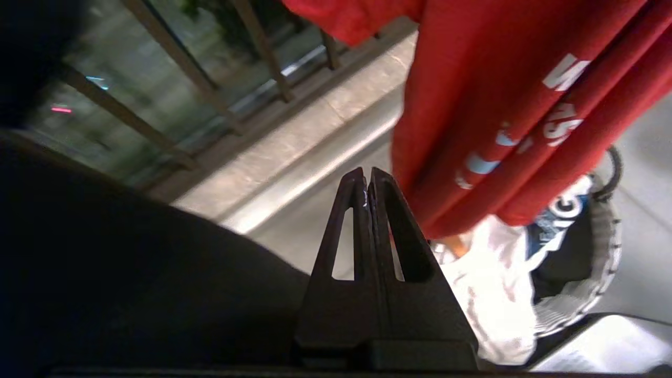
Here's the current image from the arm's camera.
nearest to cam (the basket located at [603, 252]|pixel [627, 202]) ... the basket located at [603, 252]
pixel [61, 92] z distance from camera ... 48 centimeters
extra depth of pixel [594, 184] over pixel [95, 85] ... 10 centimeters
